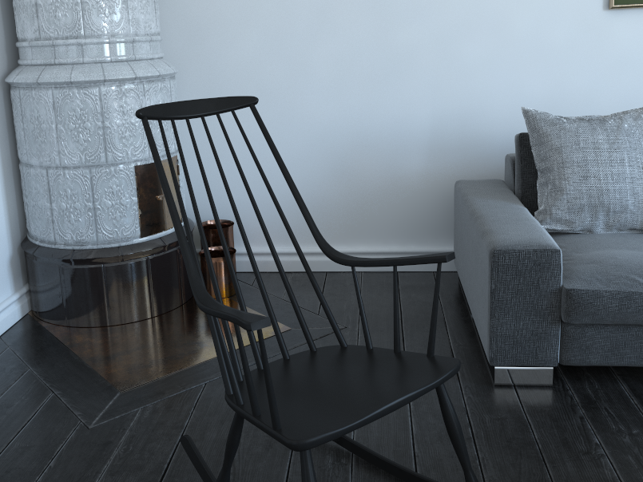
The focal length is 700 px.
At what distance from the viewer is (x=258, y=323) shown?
4.48 feet

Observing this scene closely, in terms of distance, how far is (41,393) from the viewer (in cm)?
244

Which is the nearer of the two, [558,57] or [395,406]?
[395,406]

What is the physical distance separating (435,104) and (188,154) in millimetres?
1220

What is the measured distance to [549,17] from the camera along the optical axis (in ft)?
10.2

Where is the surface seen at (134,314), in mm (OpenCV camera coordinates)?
(-790, 310, 2981)

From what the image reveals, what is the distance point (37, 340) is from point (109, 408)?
2.31 ft

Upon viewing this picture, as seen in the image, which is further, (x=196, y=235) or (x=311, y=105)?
(x=196, y=235)

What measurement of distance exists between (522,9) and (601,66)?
439mm

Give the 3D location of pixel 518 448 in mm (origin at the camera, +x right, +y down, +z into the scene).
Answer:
(554, 580, 2077)

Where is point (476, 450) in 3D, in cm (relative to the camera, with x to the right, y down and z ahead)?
(44, 59, 210)

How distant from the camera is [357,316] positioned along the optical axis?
2.99 meters

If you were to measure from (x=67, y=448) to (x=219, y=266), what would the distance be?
1209mm

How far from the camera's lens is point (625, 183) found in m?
2.62

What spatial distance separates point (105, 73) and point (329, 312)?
143 centimetres

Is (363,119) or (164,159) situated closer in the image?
(164,159)

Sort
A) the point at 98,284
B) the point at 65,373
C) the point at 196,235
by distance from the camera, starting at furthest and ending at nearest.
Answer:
1. the point at 196,235
2. the point at 98,284
3. the point at 65,373

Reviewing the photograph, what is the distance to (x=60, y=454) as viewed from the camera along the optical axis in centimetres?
209

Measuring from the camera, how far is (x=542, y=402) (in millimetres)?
2307

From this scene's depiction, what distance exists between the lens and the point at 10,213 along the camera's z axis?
2.99m

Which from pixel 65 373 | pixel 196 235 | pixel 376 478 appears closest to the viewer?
pixel 376 478

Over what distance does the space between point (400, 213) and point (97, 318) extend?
4.85 feet

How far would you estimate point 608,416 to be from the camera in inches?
87.4
